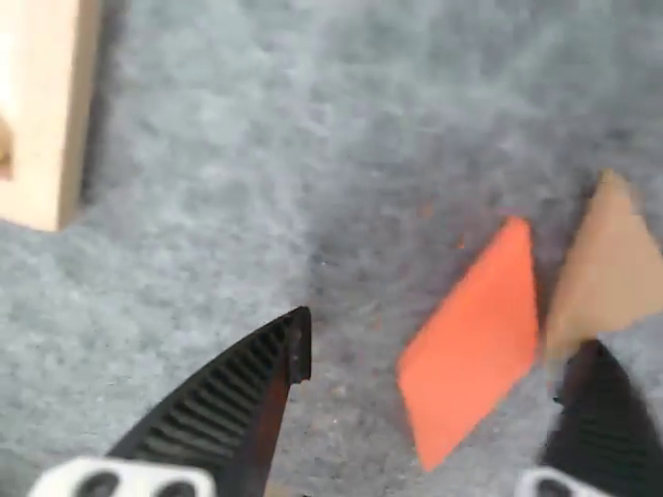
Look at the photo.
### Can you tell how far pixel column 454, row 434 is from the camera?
Close to 12.7 centimetres.

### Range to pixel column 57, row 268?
Maybe 12.0 centimetres.

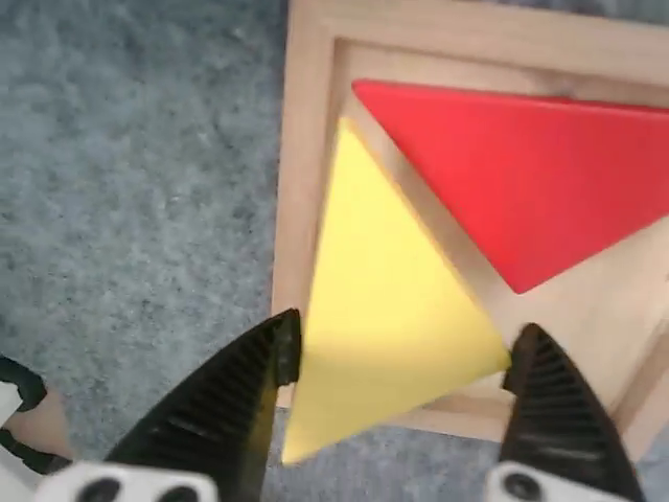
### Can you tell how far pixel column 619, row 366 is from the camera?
Close to 15.5 centimetres.

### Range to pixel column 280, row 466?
Maybe 19.2 centimetres.

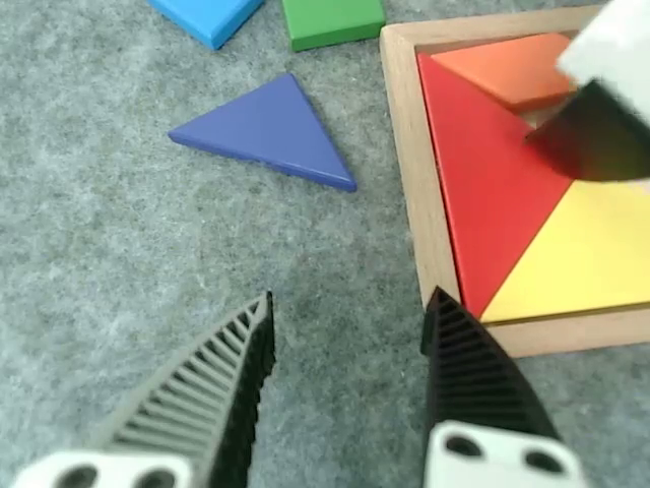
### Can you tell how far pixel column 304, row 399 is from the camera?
Close to 12.3 centimetres.

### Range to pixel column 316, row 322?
Maybe 12.6 centimetres.

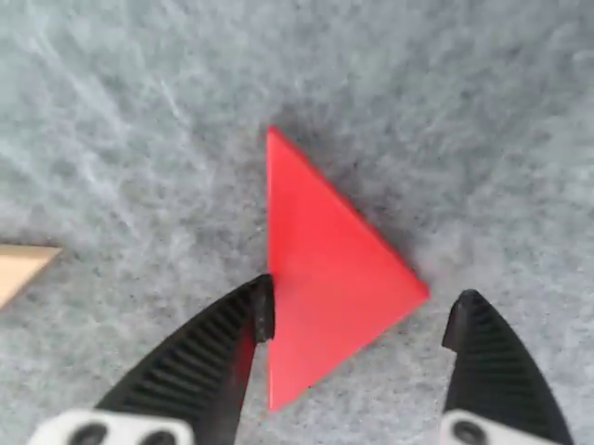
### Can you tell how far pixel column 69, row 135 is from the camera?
Close to 11.9 centimetres.

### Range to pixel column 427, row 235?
Maybe 13.7 centimetres.

